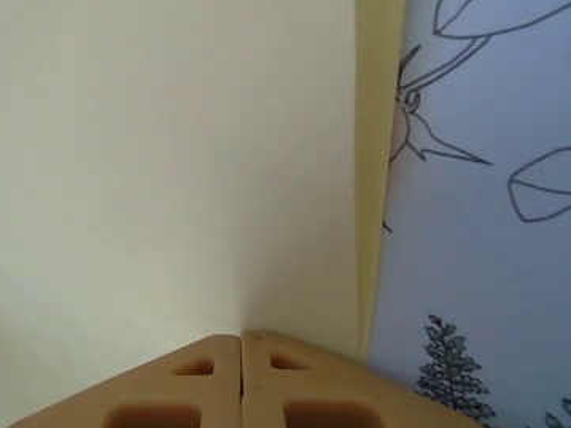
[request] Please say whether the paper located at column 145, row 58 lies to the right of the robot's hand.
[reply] No.
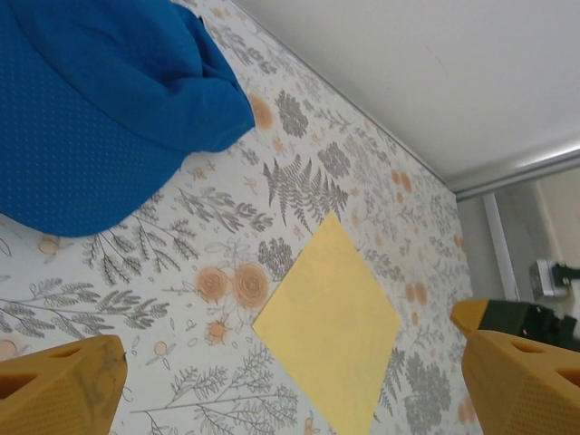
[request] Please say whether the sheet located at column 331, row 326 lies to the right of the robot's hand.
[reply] Yes.
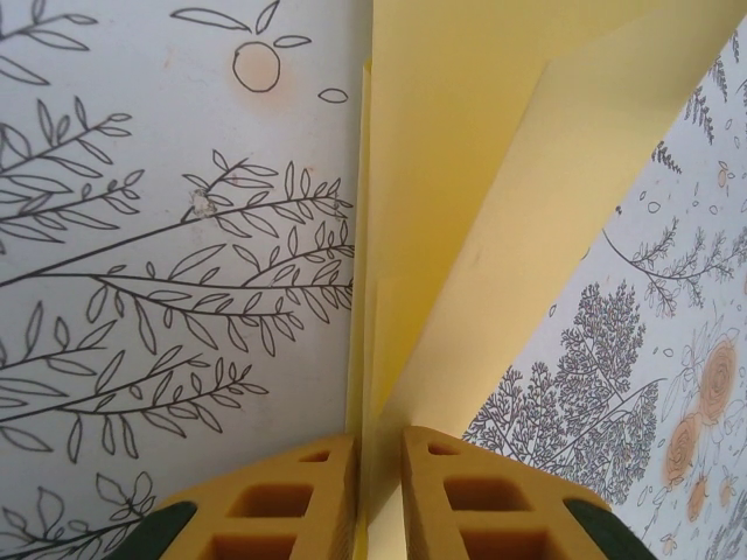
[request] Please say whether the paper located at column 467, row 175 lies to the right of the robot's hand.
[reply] Yes.
